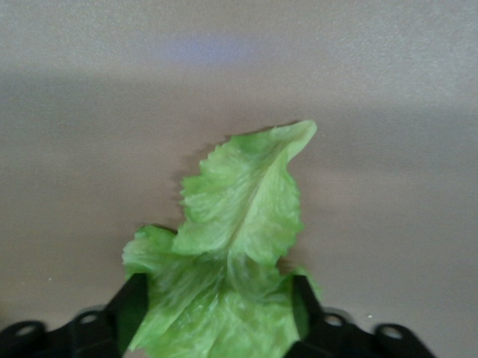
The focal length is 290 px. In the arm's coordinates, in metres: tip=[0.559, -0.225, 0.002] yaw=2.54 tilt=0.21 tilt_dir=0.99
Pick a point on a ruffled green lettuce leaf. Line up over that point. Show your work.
Ruffled green lettuce leaf: pixel (221, 303)
Spot straight below the gripper: (221, 285)
Offset right in the picture ≈ 0.000 m
Offset up in the picture ≈ -0.002 m
Picture right, in the arm's axes = (cos(yaw), sin(yaw)) = (cos(2.54), sin(2.54)) = (-0.824, 0.566)
Picture up, in the arm's axes = (-sin(yaw), cos(yaw)) = (-0.566, -0.824)
Move = offset right * picture right + offset up * picture up = 0.000 * (-0.824, 0.566) + (-0.002) * (-0.566, -0.824) = (0.001, 0.002) m
Goal = tip + move = (0.559, -0.225) + (0.001, 0.002) = (0.560, -0.223) m
Distance to move = sqrt(0.001^2 + 0.002^2) = 0.002 m
Lined up before the move (within 0.02 m)? 0.002 < 0.02, so yes
